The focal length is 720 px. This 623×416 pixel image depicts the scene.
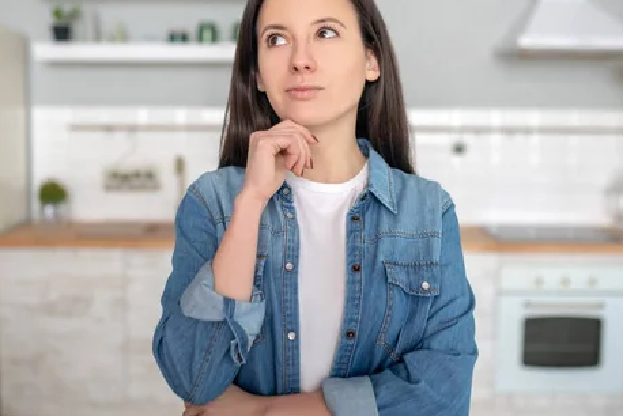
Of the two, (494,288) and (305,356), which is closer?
(305,356)

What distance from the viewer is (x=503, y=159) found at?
12.3ft

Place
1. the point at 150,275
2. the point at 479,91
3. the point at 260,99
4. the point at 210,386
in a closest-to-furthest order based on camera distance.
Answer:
the point at 210,386, the point at 260,99, the point at 150,275, the point at 479,91

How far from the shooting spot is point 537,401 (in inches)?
127

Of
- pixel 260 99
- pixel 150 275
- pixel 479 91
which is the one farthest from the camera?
pixel 479 91

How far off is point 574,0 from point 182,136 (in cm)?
203

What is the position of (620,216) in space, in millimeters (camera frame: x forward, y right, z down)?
(3690, 1543, 43)

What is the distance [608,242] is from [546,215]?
573 millimetres

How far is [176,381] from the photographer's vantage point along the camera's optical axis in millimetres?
983

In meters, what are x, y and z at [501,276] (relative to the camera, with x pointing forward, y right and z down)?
(3.14, 0.81, 0.29)

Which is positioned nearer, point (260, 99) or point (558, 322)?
point (260, 99)

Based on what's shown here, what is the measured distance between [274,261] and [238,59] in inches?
12.6

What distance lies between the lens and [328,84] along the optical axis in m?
1.01

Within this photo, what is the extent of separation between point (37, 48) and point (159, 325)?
2824mm

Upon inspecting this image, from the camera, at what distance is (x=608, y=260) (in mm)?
3156

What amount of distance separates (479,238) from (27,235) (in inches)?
79.2

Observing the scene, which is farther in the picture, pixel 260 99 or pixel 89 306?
pixel 89 306

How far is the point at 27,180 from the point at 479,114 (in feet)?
7.68

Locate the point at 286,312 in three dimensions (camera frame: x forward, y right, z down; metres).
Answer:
(1.05, -0.04, 0.15)

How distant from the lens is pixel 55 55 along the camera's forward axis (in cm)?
343

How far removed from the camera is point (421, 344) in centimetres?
105

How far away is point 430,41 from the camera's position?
368cm

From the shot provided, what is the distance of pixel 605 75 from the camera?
12.1 feet
